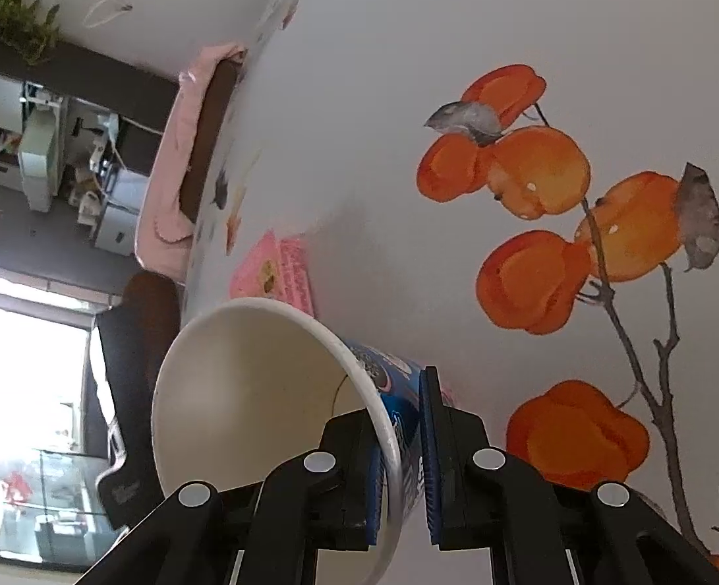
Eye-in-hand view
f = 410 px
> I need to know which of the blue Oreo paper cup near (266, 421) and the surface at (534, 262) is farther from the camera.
The surface at (534, 262)
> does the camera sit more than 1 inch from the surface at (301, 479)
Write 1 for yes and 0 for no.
1
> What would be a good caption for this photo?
A robot gripper grasps a paper cup by its rim.
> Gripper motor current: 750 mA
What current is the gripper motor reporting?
The gripper motor current reads 750 mA.
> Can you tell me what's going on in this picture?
A black two-jaw gripper holds the rim of a cup with a pale inside and a blue printed outside, over a white surface decorated with orange plant motifs, with a cluttered room behind.
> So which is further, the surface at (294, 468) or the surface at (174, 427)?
The surface at (174, 427)
